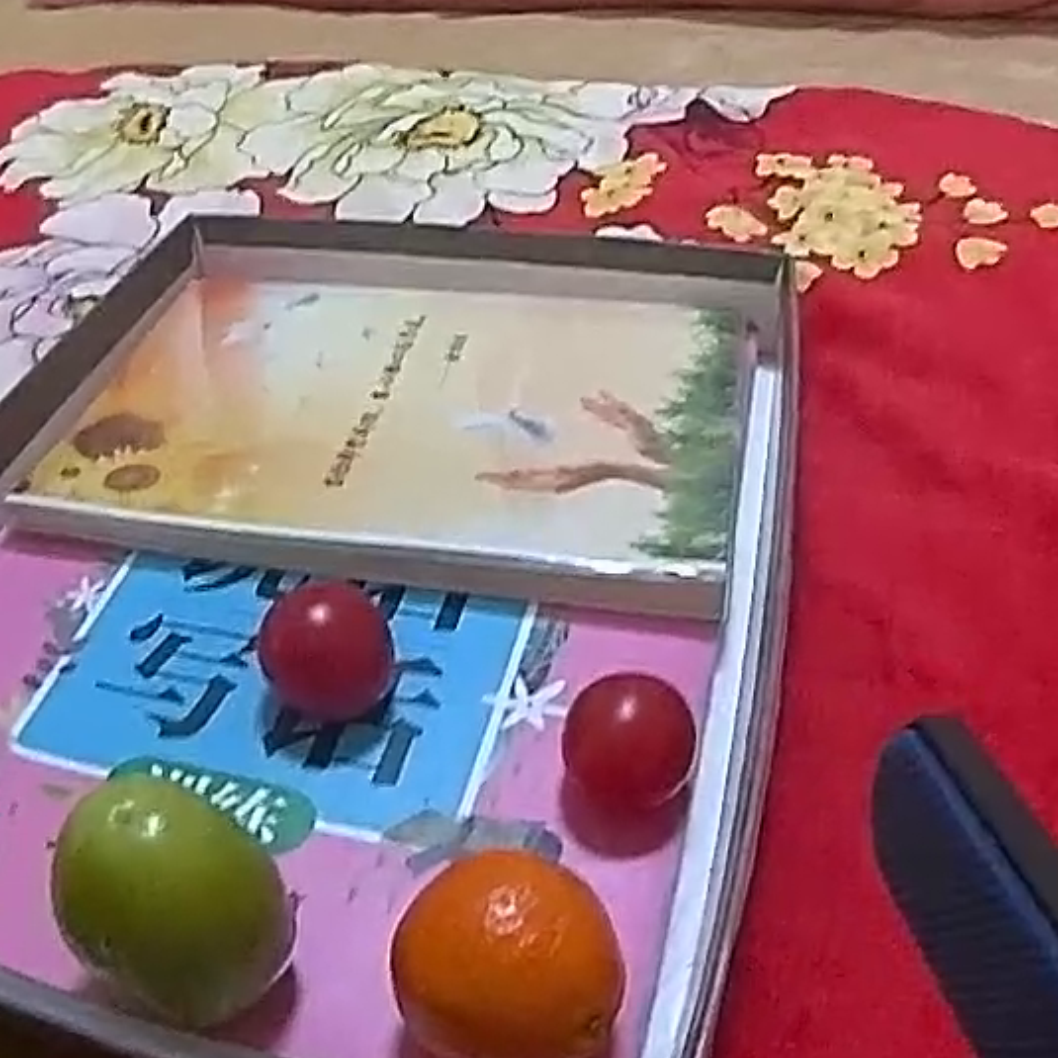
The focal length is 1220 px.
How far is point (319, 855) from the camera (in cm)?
24.4
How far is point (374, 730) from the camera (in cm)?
27.2
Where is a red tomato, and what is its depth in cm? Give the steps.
Location: (627, 744)
Endpoints: (609, 806), (652, 676)
Size in the image = √((652 - 609)² + (806 - 676)²) = 137 px
True size ≈ 2.9 cm
Depth = focal length · true size / size in the image = 1220 · 2.9 / 137 = 25.8 cm
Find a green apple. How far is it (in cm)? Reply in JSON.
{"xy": [167, 896], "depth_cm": 18.8}
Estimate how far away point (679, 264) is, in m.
0.41
